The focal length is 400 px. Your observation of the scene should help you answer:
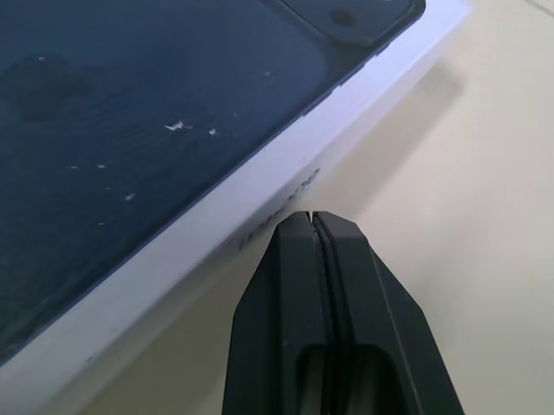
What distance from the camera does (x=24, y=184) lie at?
0.070 meters

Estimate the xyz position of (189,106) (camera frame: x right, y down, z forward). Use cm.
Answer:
(-1.8, -2.1, 8.2)

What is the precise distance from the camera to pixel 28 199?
0.228 ft

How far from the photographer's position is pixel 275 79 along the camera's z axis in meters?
0.089

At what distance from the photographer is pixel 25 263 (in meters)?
0.066

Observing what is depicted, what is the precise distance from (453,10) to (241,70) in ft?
0.237

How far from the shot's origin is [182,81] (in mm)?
84

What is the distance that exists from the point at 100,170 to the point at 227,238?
0.088ft

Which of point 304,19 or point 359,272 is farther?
point 304,19

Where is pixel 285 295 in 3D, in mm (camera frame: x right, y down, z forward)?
(1, 14, 63)

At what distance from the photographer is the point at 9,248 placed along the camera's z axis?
6.7cm

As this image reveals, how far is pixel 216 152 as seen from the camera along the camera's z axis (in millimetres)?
79

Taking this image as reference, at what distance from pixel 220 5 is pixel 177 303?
0.070m

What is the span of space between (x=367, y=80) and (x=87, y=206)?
2.72 inches

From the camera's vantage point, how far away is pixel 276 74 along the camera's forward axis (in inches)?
3.52

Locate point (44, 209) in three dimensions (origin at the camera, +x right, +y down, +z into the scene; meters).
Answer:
(-0.041, 0.000, 0.070)

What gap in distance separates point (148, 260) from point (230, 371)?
25mm

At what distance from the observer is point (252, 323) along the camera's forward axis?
6.3 centimetres

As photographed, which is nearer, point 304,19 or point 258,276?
point 258,276

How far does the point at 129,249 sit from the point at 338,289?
0.037 metres

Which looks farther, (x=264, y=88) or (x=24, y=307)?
(x=264, y=88)
